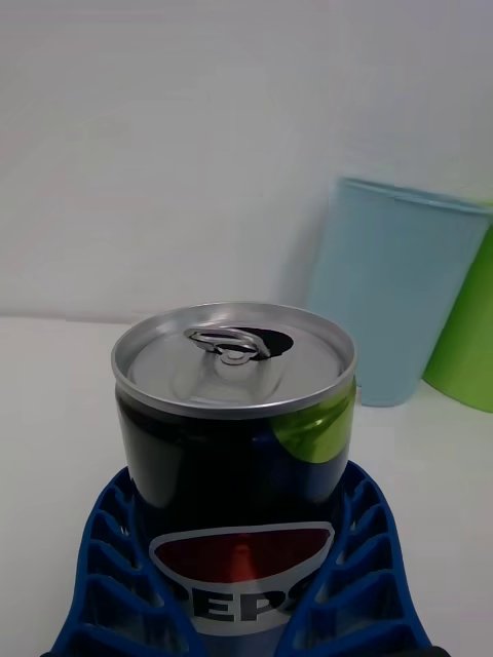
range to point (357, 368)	444 mm
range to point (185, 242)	501 mm
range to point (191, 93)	429 mm
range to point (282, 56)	425 mm
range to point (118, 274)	510 mm
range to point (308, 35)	418 mm
